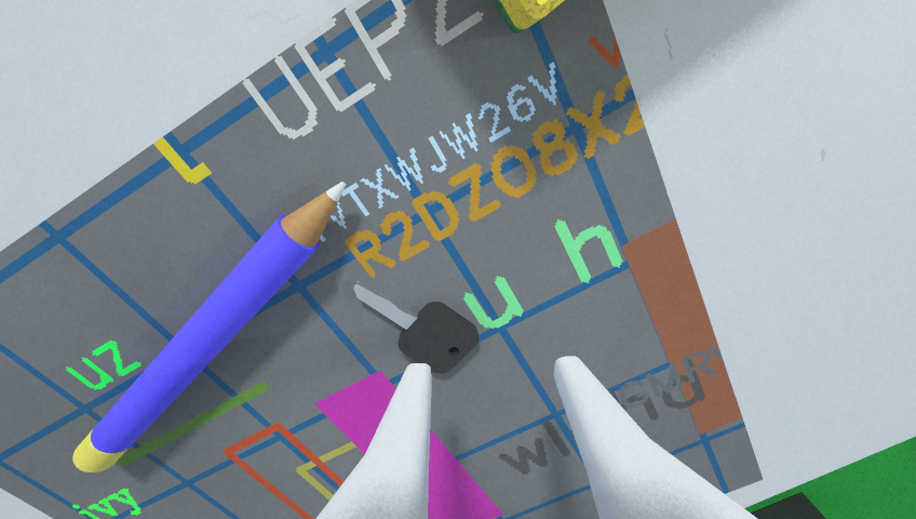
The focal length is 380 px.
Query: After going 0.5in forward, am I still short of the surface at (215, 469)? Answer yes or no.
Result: Yes
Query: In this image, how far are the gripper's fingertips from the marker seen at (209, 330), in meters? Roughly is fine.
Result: It's 0.08m.
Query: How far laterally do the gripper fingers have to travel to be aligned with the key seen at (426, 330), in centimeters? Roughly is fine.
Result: Just about 2cm left.
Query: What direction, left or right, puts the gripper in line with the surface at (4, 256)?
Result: Easy: left.
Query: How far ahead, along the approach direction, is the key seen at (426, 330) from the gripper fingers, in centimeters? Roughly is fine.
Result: Roughly 3cm.
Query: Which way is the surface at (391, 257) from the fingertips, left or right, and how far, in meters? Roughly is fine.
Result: It's 0.03m left.
